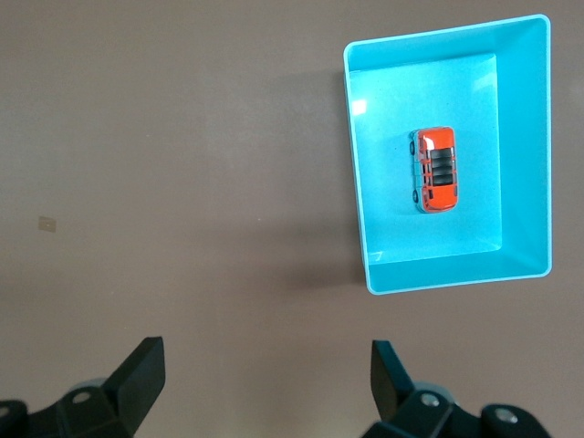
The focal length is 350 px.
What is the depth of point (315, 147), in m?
0.538
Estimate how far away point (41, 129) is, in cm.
54.9
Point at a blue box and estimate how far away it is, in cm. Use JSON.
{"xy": [477, 79], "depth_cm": 51.2}
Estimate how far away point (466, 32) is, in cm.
42.3
